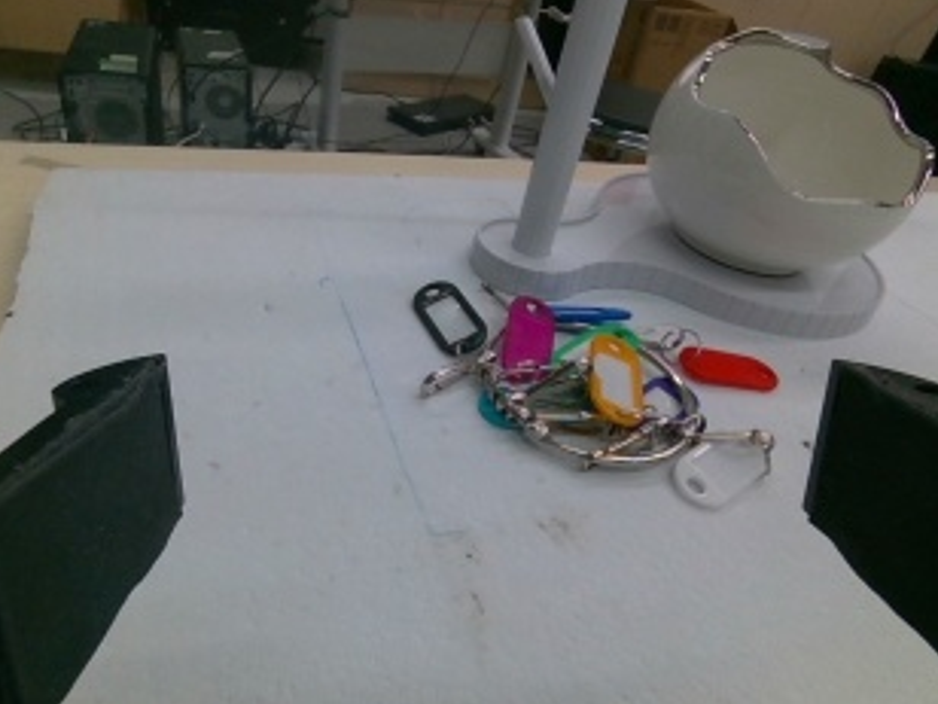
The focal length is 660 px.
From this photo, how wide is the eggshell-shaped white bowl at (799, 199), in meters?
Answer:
Roughly 0.125 meters.
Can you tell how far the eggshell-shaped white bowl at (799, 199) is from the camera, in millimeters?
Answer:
Roughly 303 millimeters.
